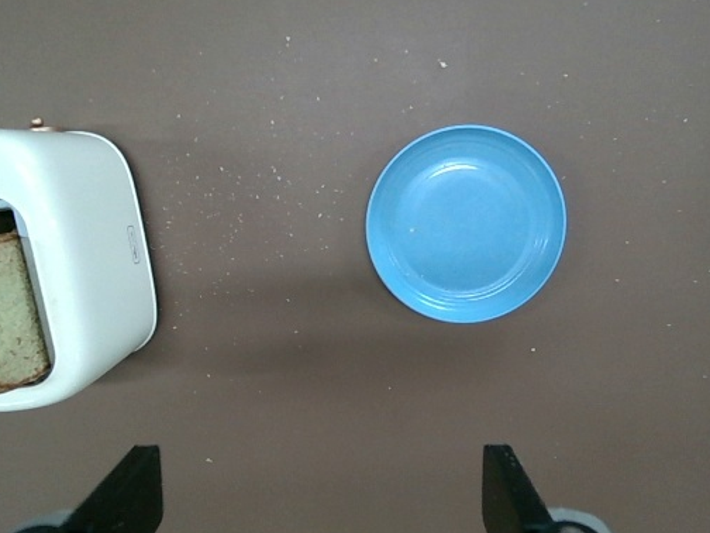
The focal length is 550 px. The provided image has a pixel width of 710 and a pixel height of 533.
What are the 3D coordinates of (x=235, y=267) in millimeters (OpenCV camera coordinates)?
(-125, 0, 577)

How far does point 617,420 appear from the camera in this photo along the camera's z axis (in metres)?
0.604

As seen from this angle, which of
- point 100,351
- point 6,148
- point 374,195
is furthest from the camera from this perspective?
point 374,195

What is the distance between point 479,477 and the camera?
620mm

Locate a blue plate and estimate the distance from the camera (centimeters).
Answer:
[466, 223], 55.6 centimeters

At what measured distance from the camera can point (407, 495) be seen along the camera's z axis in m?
0.626

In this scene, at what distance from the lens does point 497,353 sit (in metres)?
0.591

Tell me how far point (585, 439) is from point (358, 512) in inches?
10.58

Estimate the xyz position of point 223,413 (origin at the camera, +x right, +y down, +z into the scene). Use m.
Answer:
(-0.146, 0.163, 0.610)

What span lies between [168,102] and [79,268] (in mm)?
204

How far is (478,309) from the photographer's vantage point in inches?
22.13

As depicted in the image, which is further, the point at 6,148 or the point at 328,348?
the point at 328,348

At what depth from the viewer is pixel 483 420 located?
0.607 meters

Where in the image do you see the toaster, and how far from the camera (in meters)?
[72, 244], 0.426 meters

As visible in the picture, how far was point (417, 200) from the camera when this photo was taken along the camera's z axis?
21.74 inches

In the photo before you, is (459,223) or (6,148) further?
(459,223)

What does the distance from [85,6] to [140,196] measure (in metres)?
0.192

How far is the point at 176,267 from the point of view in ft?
1.895

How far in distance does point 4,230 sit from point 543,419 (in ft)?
1.813
